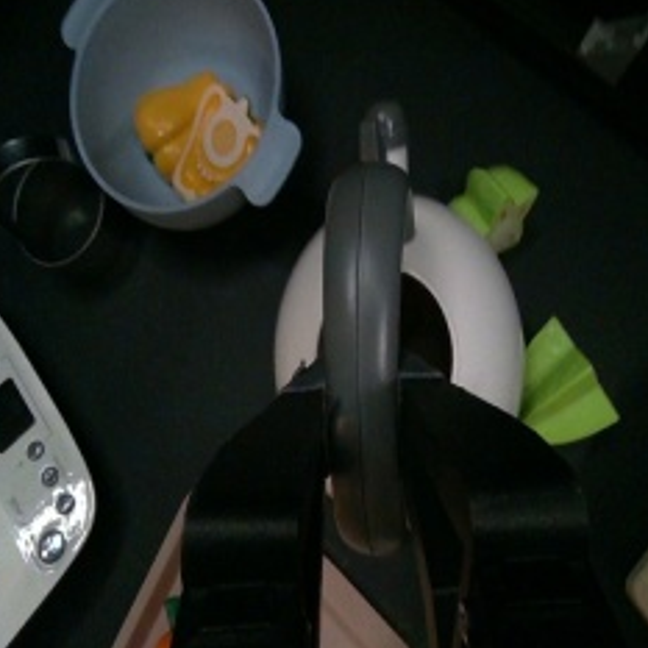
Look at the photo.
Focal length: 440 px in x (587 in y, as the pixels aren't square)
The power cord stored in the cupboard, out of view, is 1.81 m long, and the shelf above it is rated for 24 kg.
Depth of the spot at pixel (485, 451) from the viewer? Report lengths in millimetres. 82
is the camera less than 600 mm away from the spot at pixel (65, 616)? Yes.
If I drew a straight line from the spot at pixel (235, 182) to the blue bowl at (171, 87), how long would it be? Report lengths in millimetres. 96
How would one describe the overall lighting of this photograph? Dim, with dark surroundings.
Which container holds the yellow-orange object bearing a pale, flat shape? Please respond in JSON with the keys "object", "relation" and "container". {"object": "yellow-orange object", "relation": "in", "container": "blue bowl"}
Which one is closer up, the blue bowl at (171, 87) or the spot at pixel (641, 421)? spot at pixel (641, 421)
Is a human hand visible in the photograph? No, none is visible.
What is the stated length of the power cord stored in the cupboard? 1.81 m
